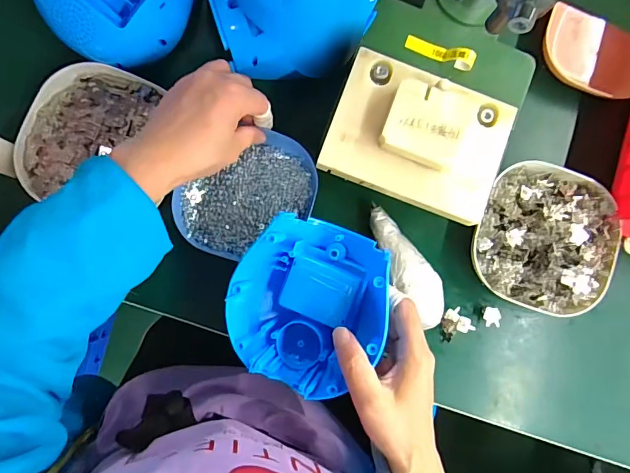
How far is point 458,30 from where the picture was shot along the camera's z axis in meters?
0.415

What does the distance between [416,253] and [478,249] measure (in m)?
0.063

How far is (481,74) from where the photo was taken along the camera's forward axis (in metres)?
0.415

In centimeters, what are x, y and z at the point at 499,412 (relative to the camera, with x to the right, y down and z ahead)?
(37.6, 35.8, 90.1)

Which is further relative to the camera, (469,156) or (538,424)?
(538,424)

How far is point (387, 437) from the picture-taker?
32.8cm

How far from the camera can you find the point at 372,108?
371 mm

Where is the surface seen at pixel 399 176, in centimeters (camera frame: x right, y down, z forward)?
(7.4, -5.2, 38.5)

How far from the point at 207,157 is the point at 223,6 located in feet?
0.518

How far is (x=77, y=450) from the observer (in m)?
0.505

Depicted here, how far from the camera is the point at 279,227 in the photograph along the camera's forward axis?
0.364m

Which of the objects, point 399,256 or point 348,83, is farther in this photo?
point 399,256

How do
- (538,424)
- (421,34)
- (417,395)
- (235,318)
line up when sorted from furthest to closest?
(538,424), (421,34), (235,318), (417,395)

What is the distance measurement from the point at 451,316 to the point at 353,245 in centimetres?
14.8

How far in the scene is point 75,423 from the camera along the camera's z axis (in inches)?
19.95

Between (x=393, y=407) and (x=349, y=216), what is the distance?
193mm

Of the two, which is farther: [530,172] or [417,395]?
[530,172]

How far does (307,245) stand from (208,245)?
0.101 metres

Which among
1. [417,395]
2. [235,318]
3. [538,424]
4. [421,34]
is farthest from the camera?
[538,424]

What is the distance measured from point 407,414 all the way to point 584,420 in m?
0.578

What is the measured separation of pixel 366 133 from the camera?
37.5 centimetres

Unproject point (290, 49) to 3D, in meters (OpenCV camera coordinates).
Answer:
(-0.023, -0.176, 0.416)

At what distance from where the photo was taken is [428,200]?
0.389 metres
